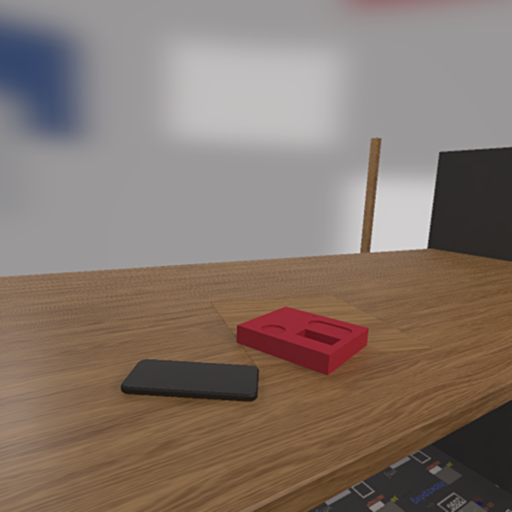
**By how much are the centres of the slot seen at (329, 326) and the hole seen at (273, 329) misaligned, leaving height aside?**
8.2 cm

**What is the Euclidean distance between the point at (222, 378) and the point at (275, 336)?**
10.4 cm

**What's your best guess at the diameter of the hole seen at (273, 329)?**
3.4 cm

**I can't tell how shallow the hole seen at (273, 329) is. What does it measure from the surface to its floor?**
0.3 cm

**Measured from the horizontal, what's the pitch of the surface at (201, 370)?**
0°

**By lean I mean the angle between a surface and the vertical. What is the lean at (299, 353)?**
0°

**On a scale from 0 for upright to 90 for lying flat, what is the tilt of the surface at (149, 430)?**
90°

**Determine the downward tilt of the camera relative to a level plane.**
10°

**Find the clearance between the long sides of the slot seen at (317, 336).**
2.8 cm

